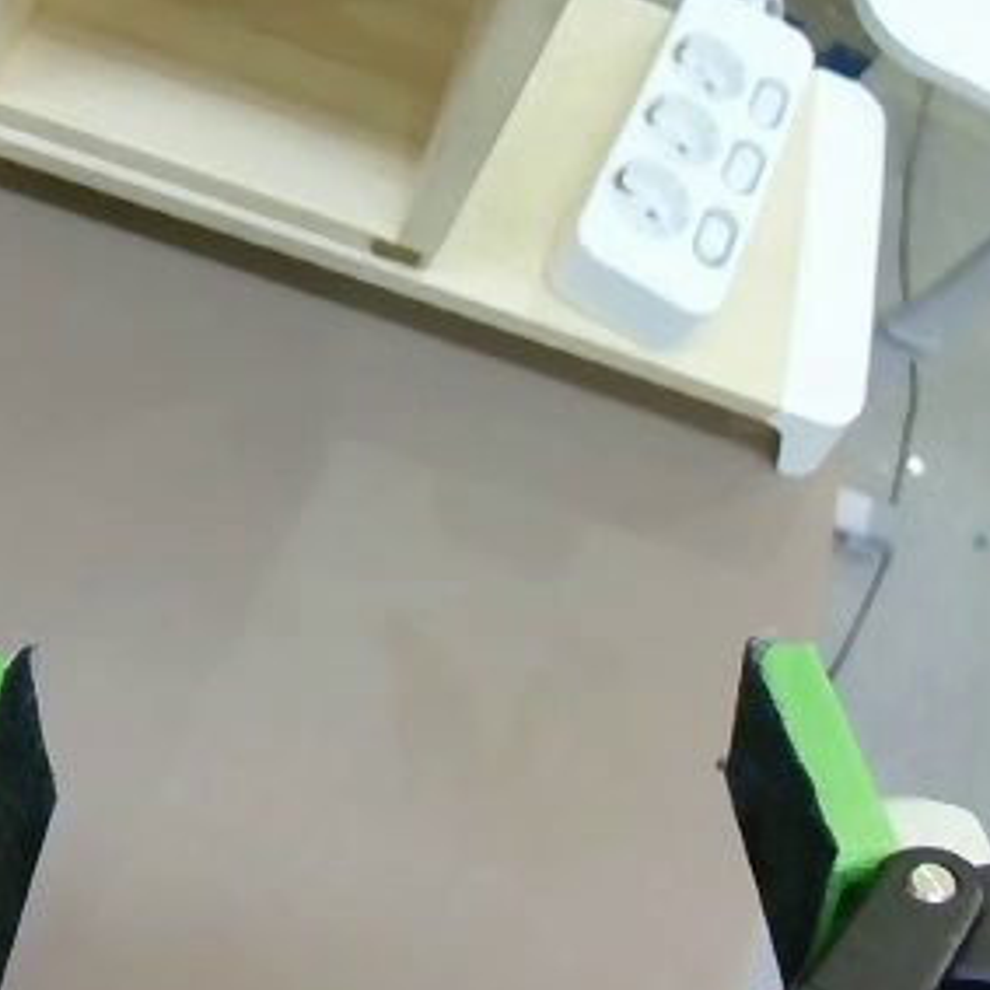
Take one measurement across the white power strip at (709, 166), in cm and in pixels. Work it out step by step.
Actual span ≈ 6.8 cm
Opposite edges: (625, 125), (763, 193)
Span in the image = √((763 − 625)² + (193 − 125)²) = 154 px
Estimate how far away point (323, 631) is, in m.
0.511
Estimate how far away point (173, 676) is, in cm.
49.3
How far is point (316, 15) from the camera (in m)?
0.550
